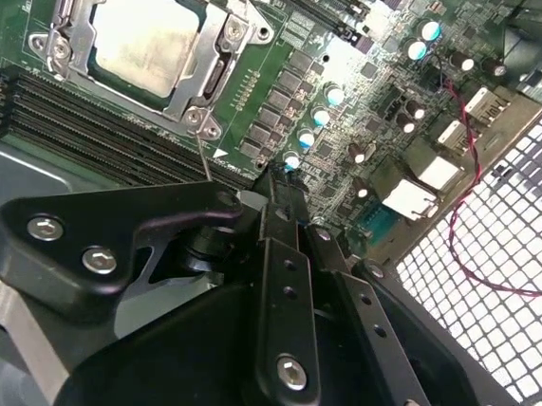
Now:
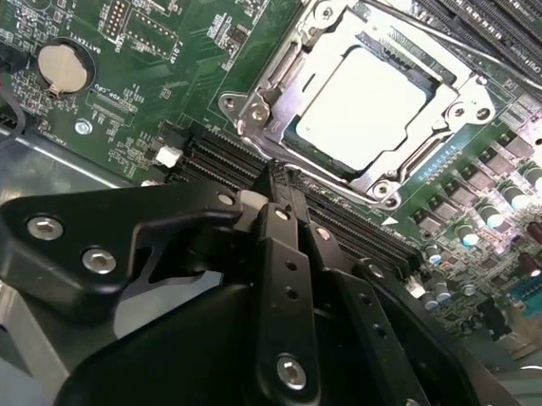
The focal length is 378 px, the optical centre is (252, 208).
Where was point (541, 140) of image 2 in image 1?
[327, 57]
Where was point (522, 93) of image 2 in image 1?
[292, 11]
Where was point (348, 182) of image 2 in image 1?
[161, 112]
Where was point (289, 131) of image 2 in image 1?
[91, 63]
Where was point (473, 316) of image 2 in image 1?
hidden
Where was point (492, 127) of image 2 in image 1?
[277, 47]
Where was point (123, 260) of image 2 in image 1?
on the gripper
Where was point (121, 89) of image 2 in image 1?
out of view
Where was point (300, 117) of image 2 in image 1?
[96, 48]
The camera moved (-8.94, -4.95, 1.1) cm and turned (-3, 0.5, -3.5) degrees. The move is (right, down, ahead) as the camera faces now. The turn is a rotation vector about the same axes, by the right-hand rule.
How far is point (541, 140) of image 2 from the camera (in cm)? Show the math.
Same point in image 1: (327, 57)
Lens distortion: small
Without the rotation = (327, 57) rotated by (3, -0.5, 3.5) degrees = (335, 39)
Shift in x = 335 − 541 = -206 px
Pixels from centre = 335 − 252 = 83 px
Depth = (focal length × move right − pixels from centre × move ahead) / shift = (378 × (-8.94) − 83 × 1.1) / (-206) = (-3379.32 − 91.3) / (-206) = -3470.62 / (-206) = 16.8 cm
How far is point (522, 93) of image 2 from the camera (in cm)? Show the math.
Same point in image 1: (292, 11)
Lens distortion: small
Without the rotation = (292, 11) rotated by (3, -0.5, 3.5) degrees = (303, -12)
Shift in x = 303 − 522 = -219 px
Pixels from centre = 303 − 252 = 51 px
Depth = (focal length × move right − pixels from centre × move ahead) / shift = (378 × (-8.94) − 51 × 1.1) / (-219) = (-3379.32 − 56.1) / (-219) = -3435.42 / (-219) = 15.7 cm
